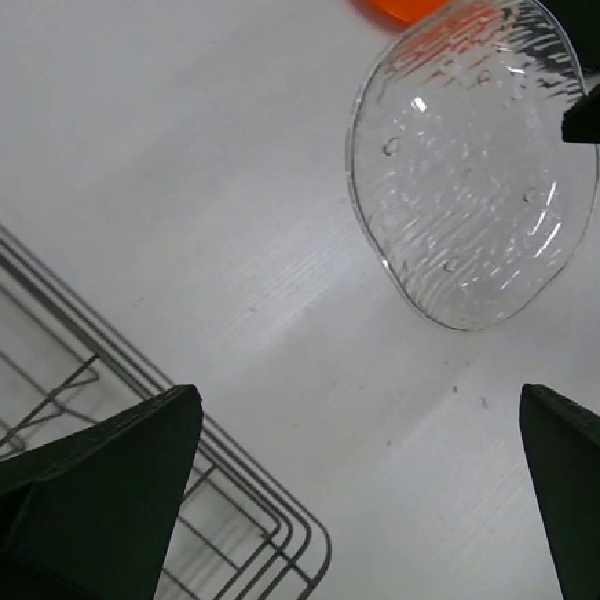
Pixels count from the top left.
[INFO] the dish rack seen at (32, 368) lateral displacement from the jaws: left 23.0 centimeters
[INFO] fingers to the dish rack forward along the gripper's axis: 13.3 centimeters
